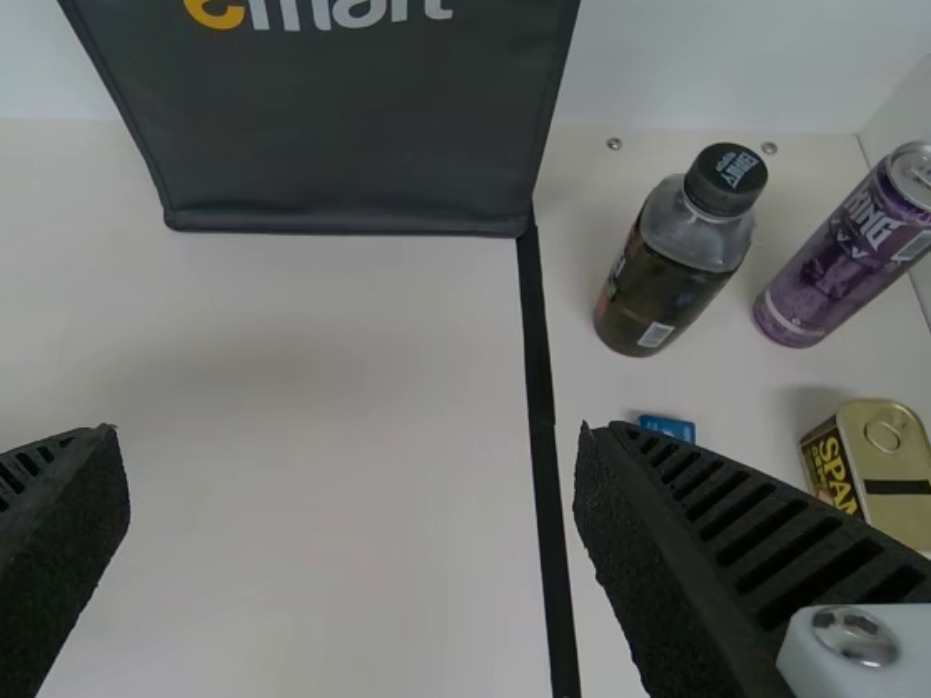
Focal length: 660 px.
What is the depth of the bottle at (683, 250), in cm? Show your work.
Physical span ≈ 6.6 cm
Edge pixels: (633, 225), (732, 274)
Apparent span = √((732 − 633)² + (274 − 225)²) = 110 px
Distance = focal length × physical span ÷ apparent span = 660 × 6.6 ÷ 110 = 39.6 cm
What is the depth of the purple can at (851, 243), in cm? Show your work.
Physical span ≈ 5.5 cm
Edge pixels: (827, 221), (893, 280)
Apparent span = √((893 − 827)² + (280 − 221)²) = 89 px
Distance = focal length × physical span ÷ apparent span = 660 × 5.5 ÷ 89 = 40.8 cm
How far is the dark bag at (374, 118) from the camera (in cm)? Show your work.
Physical span ≈ 29.0 cm
Edge pixels: (124, 118), (549, 118)
Apparent span = 549 − 124 = 425 px
Distance = focal length × physical span ÷ apparent span = 660 × 29.0 ÷ 425 = 45.0 cm
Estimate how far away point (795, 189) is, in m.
0.576
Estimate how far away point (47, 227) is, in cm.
54.2
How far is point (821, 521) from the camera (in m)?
0.079
